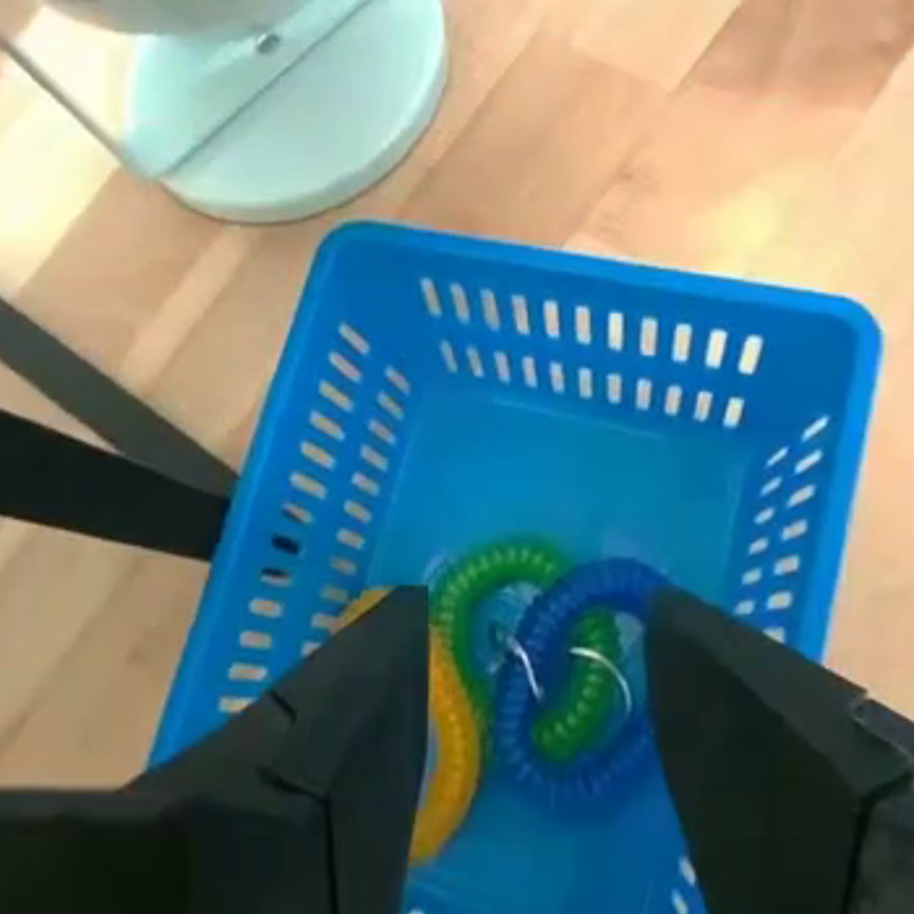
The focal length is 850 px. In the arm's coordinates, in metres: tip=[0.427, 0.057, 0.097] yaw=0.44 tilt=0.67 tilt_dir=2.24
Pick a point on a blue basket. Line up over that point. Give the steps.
Blue basket: pixel (761, 523)
Where the gripper would land: (571, 674)
Error right in the picture ≈ 0.044 m
Error up in the picture ≈ 0.032 m
Picture right, in the arm's axes = (cos(yaw), sin(yaw)) = (cos(0.44), sin(0.44)) = (0.905, 0.426)
Picture up, in the arm's axes = (-sin(yaw), cos(yaw)) = (-0.426, 0.905)
Move = error right · picture right + error up · picture up = 0.044 · (0.905, 0.426) + 0.032 · (-0.426, 0.905) = (0.026, 0.048) m
Target = tip + move = (0.427, 0.057) + (0.026, 0.048) = (0.453, 0.105) m
Length of the move = √(0.026² + 0.048²) = 0.055 m
Lined up before moving (within 0.02 m)? 0.055 ≥ 0.02, so no
